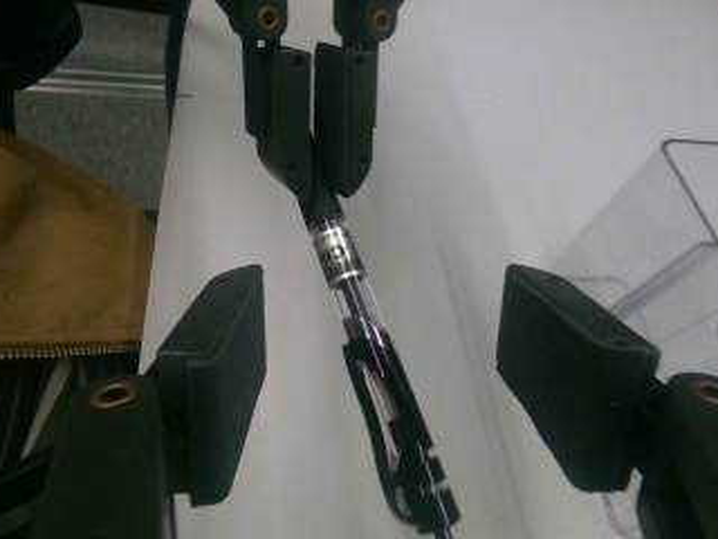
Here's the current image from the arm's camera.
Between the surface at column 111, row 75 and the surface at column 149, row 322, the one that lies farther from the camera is the surface at column 111, row 75.
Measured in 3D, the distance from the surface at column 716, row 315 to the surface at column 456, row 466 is 11.2 centimetres.
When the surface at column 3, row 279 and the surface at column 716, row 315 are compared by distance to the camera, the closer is the surface at column 716, row 315.
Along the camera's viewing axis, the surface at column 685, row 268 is 17.6 centimetres out.
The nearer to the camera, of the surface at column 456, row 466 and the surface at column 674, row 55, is the surface at column 456, row 466.
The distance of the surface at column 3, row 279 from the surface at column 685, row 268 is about 27.6 centimetres.
